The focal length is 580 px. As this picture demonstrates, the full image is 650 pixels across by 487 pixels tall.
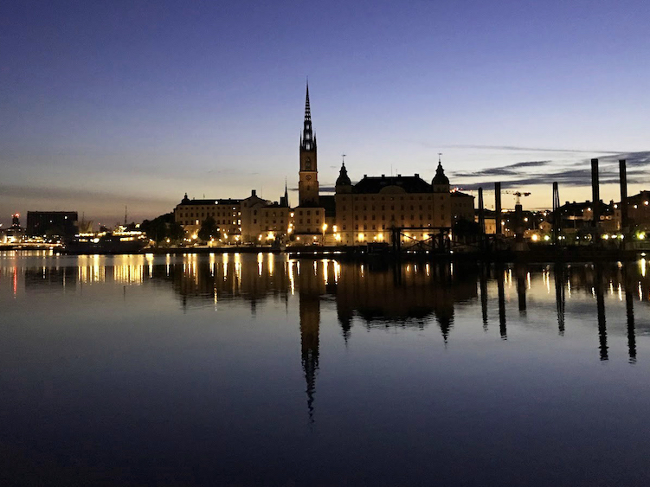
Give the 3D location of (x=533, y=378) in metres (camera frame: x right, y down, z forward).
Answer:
(3.89, 2.52, 10.90)

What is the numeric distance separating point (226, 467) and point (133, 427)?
217cm

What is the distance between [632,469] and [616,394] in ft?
10.8

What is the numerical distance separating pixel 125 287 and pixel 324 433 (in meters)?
29.9

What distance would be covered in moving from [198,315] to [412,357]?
34.3 ft

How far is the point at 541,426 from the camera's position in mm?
8075

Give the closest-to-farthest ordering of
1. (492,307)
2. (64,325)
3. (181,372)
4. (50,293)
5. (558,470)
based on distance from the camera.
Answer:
(558,470)
(181,372)
(64,325)
(492,307)
(50,293)

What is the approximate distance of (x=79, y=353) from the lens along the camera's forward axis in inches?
547

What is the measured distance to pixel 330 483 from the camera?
6.24 metres

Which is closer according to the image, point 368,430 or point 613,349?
point 368,430

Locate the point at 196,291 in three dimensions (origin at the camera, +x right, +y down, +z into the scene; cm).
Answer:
(-705, 261, 3148)

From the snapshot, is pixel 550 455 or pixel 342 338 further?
pixel 342 338

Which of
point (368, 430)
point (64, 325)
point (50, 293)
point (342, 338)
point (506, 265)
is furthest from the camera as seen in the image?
point (506, 265)

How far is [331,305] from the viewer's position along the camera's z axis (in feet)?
76.0

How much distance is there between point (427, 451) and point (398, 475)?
0.80 m

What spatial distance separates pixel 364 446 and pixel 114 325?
13529mm

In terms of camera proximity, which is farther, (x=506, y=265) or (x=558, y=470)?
(x=506, y=265)

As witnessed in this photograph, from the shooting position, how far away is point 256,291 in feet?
99.7

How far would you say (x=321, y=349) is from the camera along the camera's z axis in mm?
13852

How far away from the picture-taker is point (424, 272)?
155 ft

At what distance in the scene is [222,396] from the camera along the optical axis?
32.1ft

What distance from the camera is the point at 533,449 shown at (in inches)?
285

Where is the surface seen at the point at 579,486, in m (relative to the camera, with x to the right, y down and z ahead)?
(2.69, 2.57, 6.18)
